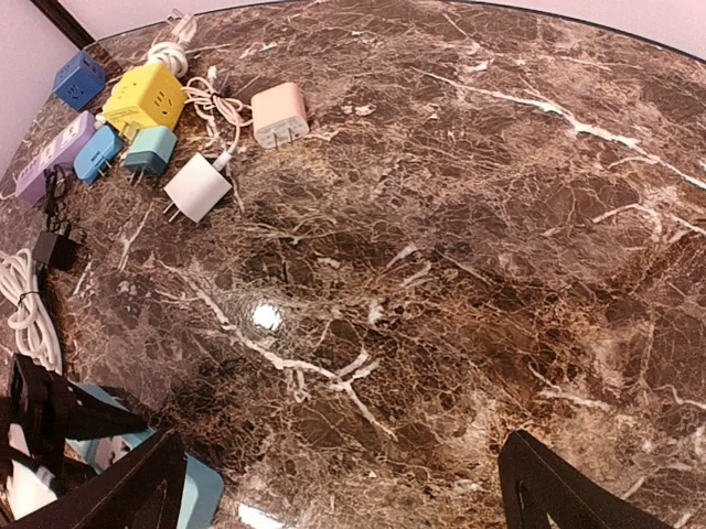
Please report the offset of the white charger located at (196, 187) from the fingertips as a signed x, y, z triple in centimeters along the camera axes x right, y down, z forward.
(-11.3, -11.2, 17.9)

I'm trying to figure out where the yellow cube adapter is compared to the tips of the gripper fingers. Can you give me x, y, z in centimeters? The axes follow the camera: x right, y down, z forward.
(-18.4, -21.0, 20.8)

